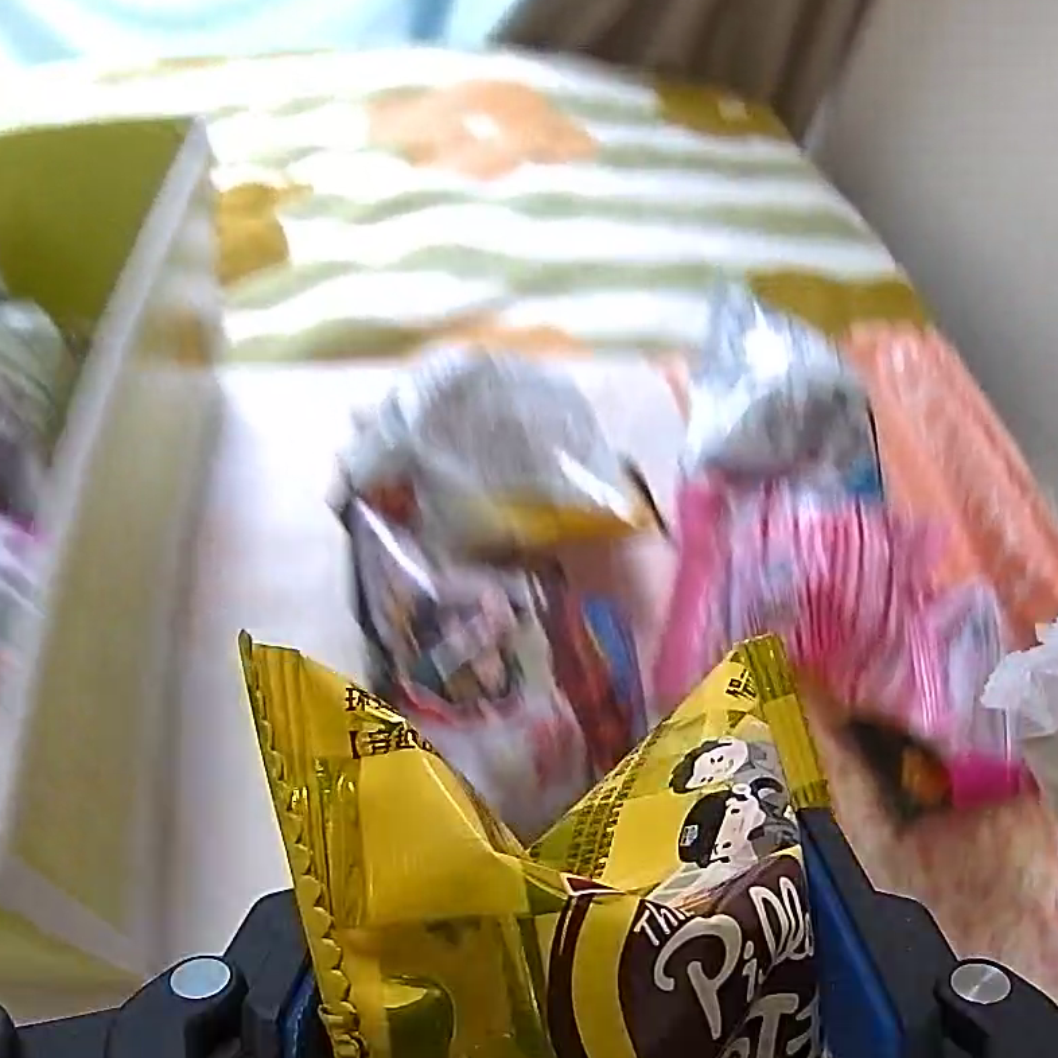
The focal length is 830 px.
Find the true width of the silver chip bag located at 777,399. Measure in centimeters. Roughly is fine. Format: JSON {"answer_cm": 7}
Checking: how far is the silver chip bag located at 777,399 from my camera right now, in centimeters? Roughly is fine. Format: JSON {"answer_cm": 31}
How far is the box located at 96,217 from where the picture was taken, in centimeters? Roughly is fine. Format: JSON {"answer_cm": 27}
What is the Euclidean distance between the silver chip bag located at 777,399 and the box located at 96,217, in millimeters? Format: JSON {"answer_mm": 297}
